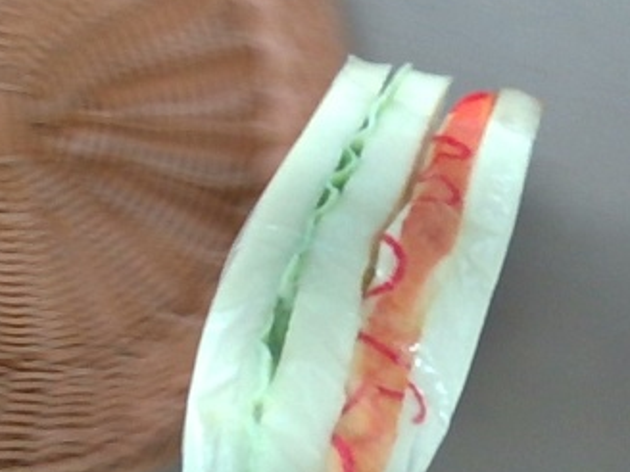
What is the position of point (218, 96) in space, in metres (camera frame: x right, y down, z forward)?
(-0.038, -0.055, 0.299)

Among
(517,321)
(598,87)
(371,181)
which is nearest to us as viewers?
(371,181)

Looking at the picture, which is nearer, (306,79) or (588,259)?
(306,79)

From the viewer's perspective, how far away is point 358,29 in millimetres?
293

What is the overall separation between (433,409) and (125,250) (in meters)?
0.23

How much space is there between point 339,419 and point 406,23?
8.25 inches

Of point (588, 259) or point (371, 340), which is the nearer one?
point (371, 340)

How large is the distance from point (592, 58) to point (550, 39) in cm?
1.8

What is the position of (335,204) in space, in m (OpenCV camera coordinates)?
(0.004, -0.006, 0.139)

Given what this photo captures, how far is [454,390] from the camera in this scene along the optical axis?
12.1 centimetres

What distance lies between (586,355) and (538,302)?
0.03 m

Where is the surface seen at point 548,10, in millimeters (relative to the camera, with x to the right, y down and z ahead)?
(88, -85, 279)

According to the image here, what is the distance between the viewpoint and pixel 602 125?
0.931 ft

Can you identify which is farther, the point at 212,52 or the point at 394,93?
the point at 212,52

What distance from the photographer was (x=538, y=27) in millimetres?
281

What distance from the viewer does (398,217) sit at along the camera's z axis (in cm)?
13.8

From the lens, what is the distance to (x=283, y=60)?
250 millimetres

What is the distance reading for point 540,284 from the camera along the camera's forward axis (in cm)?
30.1

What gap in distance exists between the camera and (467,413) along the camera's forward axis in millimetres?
319

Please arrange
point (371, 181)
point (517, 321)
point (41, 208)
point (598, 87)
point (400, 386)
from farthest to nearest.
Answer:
point (41, 208), point (517, 321), point (598, 87), point (371, 181), point (400, 386)

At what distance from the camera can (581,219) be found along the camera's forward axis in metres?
0.29

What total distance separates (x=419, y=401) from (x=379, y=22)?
0.20 m
